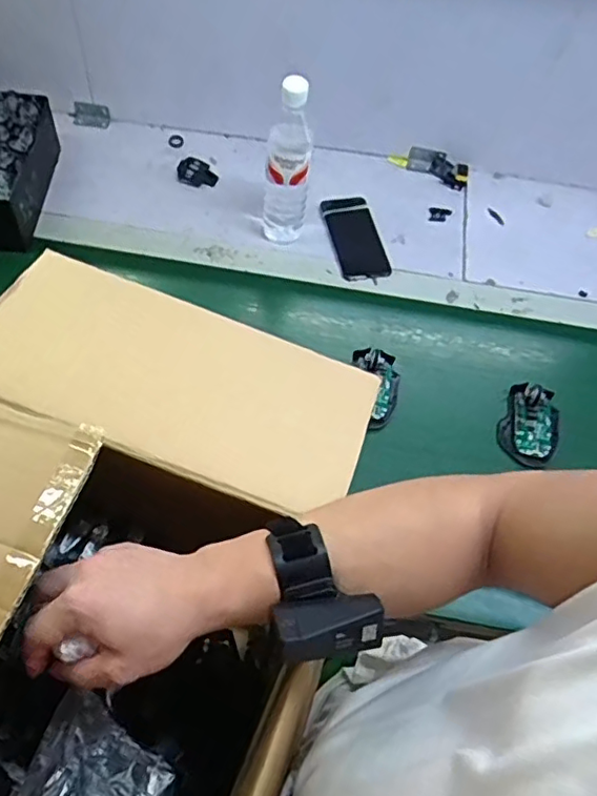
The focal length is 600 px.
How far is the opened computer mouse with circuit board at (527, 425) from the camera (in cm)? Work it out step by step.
Opposite edges: (527, 382), (527, 468)
True span ≈ 11.1 cm
Span in the image = 468 - 382 = 86 px
Distance from the camera = focal length · true span / span in the image = 600 · 11.1 / 86 = 77.4 cm
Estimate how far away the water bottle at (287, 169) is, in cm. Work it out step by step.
Opposite edges: (296, 74), (282, 244)
True span ≈ 23.4 cm
Span in the image = √((296 - 282)² + (244 - 74)²) = 171 px
Distance from the camera = focal length · true span / span in the image = 600 · 23.4 / 171 = 82.1 cm
